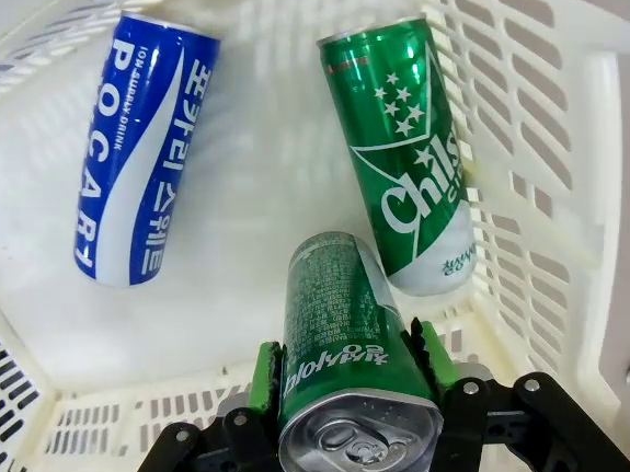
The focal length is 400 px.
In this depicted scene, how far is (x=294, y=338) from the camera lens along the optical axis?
0.14 metres

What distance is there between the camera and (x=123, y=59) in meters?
0.14

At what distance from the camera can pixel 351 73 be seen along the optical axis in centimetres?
15.3

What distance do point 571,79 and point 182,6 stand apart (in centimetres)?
18.0

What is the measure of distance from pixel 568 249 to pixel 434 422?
68 millimetres

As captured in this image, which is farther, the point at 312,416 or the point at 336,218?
the point at 336,218

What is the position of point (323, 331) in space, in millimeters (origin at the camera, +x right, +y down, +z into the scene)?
(3, 31, 128)

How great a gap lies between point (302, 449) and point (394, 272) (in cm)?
11.1

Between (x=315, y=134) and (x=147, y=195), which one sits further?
(x=315, y=134)

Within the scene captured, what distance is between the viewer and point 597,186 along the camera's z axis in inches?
3.34

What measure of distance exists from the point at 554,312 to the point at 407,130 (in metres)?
0.09

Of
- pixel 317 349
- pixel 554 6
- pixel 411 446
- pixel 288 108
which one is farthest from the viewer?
pixel 288 108

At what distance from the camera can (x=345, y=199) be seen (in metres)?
0.22

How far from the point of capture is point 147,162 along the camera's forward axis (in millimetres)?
164

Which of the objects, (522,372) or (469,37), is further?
(522,372)

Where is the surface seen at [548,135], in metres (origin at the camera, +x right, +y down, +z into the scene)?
(0.070, -0.031, 0.102)

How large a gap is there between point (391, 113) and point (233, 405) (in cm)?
12.4

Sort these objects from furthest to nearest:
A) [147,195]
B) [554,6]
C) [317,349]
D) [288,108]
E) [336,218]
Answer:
[336,218] > [288,108] > [147,195] > [317,349] > [554,6]

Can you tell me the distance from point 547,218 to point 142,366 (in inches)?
11.19

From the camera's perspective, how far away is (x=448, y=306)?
25.2cm

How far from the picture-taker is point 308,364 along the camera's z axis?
4.52 inches

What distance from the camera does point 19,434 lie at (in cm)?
22.9

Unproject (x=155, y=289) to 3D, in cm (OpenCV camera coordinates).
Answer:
(-10.6, 3.5, 24.6)
